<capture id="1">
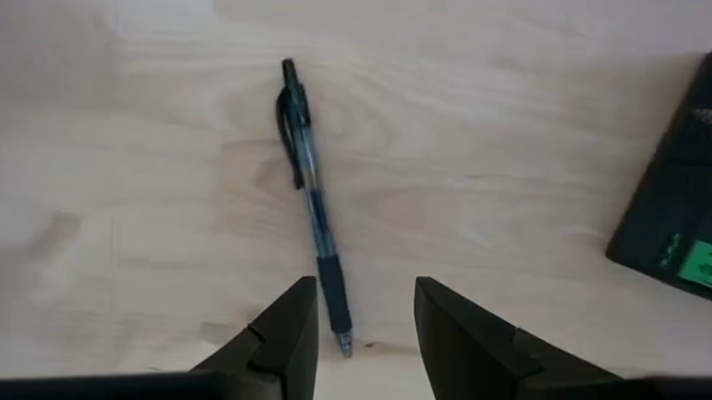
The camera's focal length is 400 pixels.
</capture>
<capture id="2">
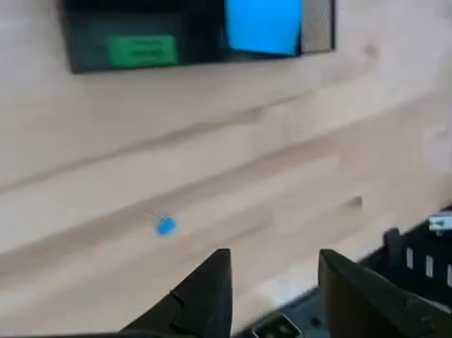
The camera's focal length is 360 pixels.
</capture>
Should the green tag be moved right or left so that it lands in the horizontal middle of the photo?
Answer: Right
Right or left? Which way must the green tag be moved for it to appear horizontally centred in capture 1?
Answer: Left
